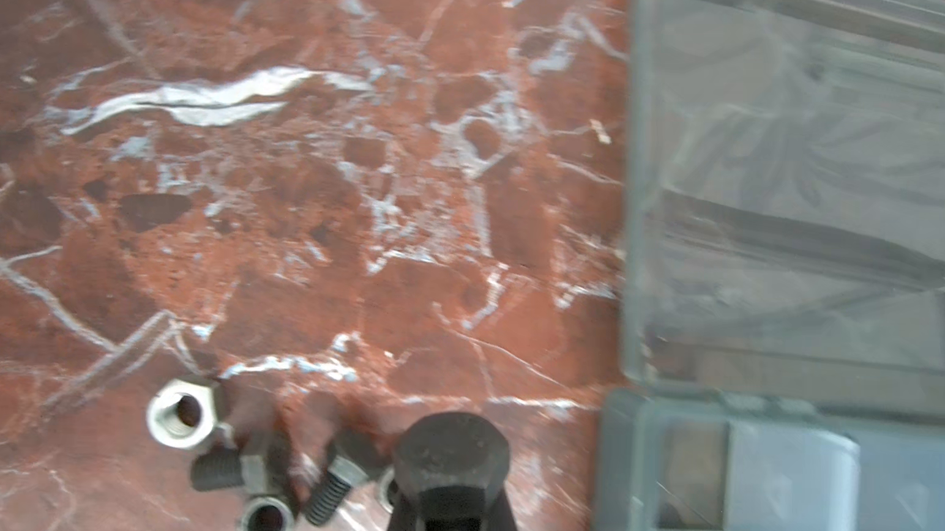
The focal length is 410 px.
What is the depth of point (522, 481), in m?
0.192
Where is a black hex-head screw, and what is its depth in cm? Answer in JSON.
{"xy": [356, 463], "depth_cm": 16.3}
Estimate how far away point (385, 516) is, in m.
0.183
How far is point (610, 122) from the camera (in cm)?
20.4
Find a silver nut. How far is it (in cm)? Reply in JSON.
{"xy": [185, 409], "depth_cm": 17.2}
